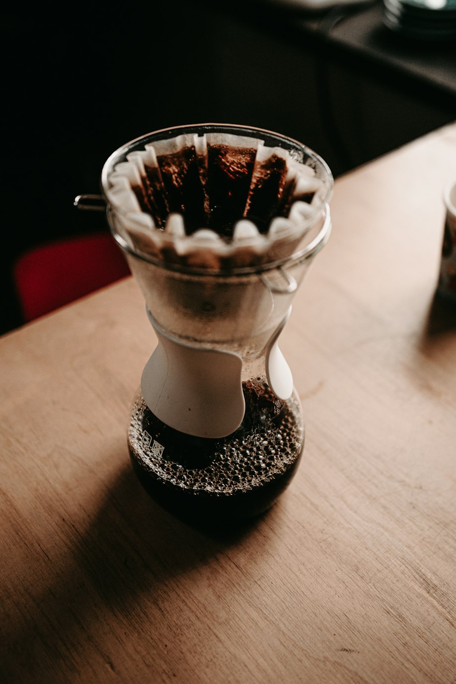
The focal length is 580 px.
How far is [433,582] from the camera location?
478 millimetres

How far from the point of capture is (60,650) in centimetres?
44

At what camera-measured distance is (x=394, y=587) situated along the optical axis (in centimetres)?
47

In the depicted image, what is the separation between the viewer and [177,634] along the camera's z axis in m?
0.44

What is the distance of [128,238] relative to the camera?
38cm

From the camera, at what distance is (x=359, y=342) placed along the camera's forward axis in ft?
2.21

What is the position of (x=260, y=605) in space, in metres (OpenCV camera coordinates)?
(0.03, 0.21, 0.46)

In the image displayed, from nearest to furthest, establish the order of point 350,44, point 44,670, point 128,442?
point 44,670 < point 128,442 < point 350,44

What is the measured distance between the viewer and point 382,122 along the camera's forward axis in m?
2.11

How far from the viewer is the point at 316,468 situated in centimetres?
56

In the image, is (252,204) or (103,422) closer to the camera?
(252,204)

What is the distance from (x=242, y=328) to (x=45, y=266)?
0.77 m

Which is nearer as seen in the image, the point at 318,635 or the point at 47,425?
the point at 318,635

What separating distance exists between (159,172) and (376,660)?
39cm

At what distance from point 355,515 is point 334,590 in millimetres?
72

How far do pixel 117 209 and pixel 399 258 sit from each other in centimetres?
52

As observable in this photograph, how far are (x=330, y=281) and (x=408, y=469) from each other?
0.28m

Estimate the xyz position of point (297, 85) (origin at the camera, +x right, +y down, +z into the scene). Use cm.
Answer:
(25, -91, 204)

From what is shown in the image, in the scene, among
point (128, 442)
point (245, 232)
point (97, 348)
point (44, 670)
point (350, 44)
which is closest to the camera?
point (245, 232)

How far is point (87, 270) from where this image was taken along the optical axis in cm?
108

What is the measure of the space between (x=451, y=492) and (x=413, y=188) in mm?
519

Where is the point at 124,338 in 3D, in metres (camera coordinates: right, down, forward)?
(-0.12, 0.00, 0.67)

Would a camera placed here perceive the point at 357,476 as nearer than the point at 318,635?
No
